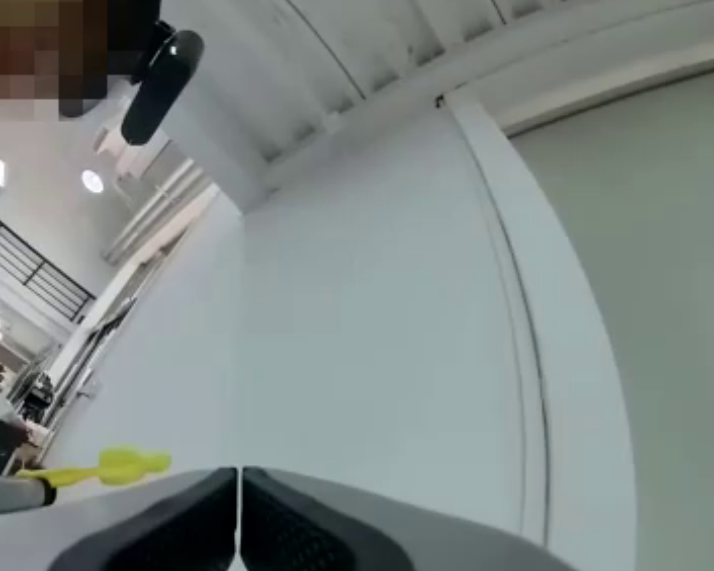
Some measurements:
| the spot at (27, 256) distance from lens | 371 centimeters |
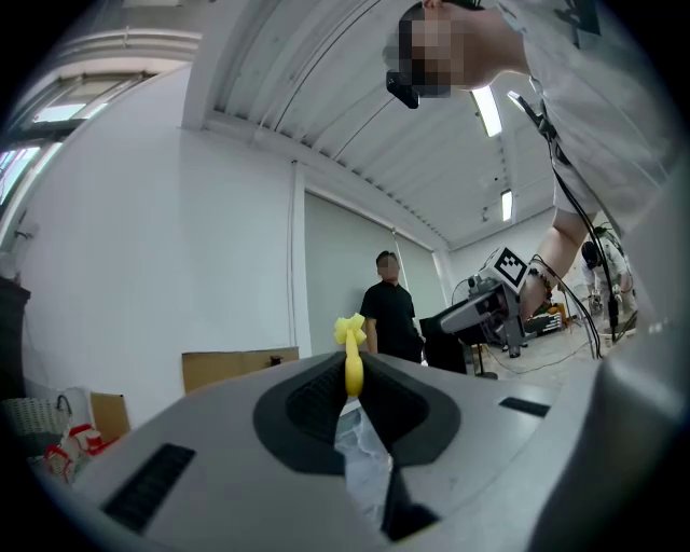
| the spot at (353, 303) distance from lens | 165 centimeters |
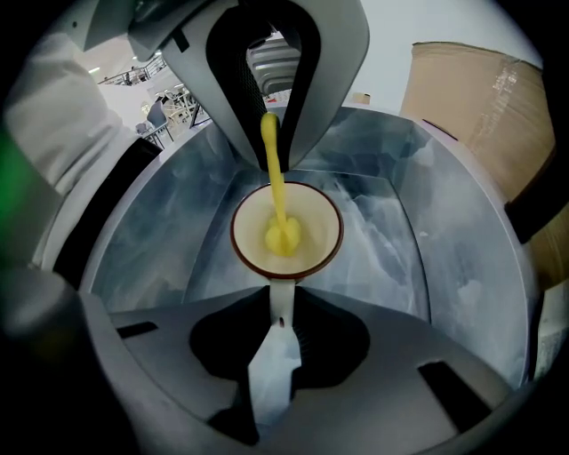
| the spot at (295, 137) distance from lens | 6 centimeters |
